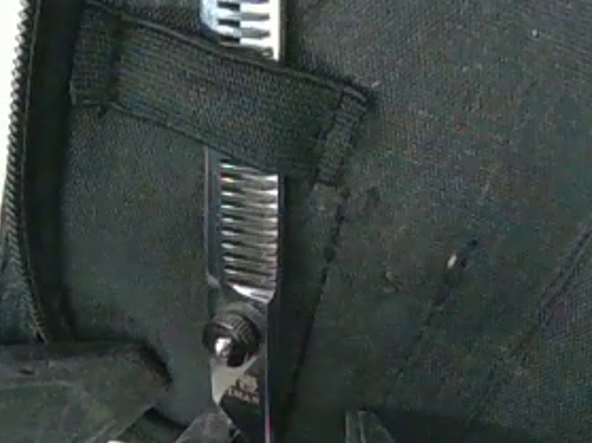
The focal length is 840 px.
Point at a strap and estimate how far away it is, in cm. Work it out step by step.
Location: (287, 121)
Opposite edges: (77, 52), (351, 142)
Size in pixels = sqrt((351 - 77)**2 + (142 - 52)**2) = 288 px
Actual size ~ 4.5 cm
Depth = focal length * actual size / size in pixels = 840 * 4.5 / 288 = 13.1 cm
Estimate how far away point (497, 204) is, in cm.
12.3
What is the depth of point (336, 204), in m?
0.13
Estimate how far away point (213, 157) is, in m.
0.13
